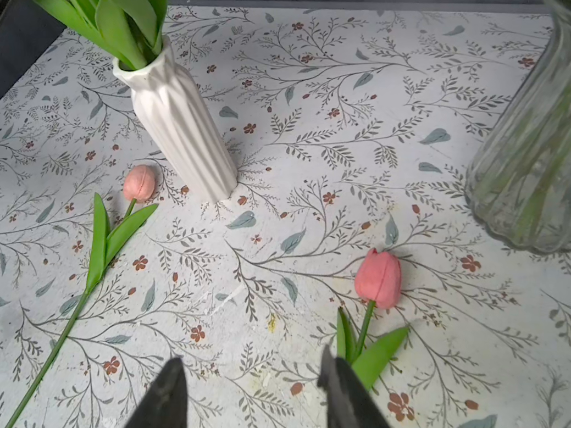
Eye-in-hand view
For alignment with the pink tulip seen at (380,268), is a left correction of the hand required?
nope

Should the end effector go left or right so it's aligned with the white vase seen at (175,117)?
left

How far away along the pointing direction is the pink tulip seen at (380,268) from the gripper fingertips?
7.0 in

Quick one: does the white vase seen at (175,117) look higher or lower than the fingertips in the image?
higher

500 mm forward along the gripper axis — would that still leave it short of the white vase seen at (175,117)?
nope

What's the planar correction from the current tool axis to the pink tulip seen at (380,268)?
3.9 in right, 4.7 in down

